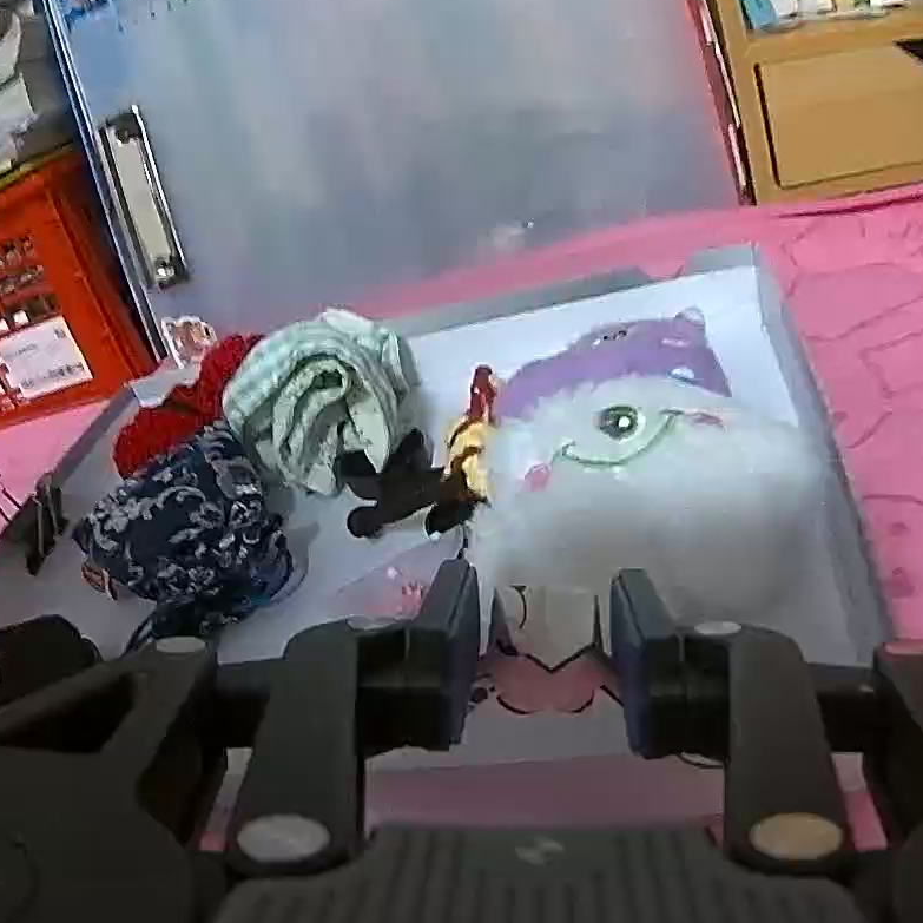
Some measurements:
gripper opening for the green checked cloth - 61 millimetres.
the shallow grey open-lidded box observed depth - 375 millimetres.
